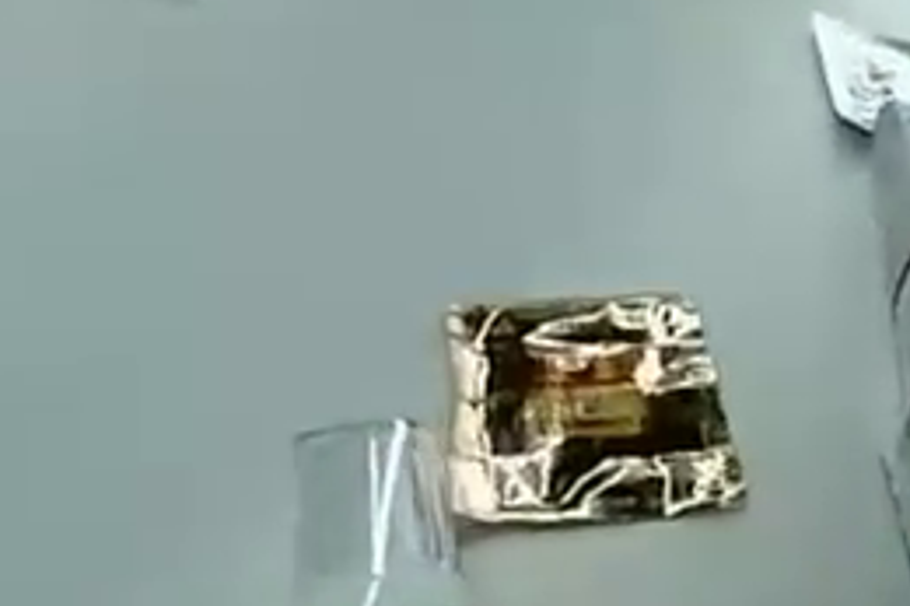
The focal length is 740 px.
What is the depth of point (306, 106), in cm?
25.3
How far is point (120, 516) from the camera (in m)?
0.149
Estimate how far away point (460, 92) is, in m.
0.253
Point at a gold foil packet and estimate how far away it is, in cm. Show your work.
Pixel: (593, 418)
Edge pixels: (451, 418), (720, 402)
Size in the image = sqrt((720 - 451)^2 + (418 - 402)^2) = 269 px
Actual size: about 6.2 cm
Distance from the camera = focal length * actual size / size in the image = 740 * 6.2 / 269 = 17.1 cm
